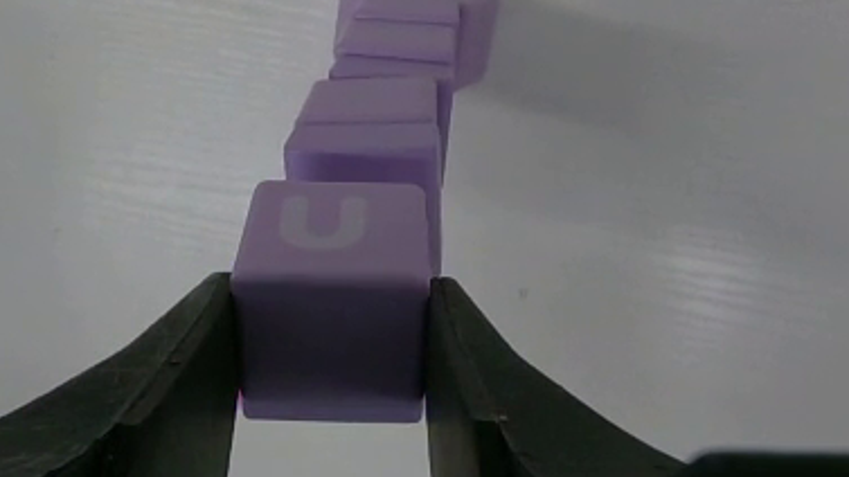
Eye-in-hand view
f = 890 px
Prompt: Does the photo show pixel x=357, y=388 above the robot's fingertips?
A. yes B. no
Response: B. no

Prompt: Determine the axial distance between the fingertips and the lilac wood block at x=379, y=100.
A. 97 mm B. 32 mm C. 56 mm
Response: C. 56 mm

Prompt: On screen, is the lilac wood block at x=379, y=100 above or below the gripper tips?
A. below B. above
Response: B. above

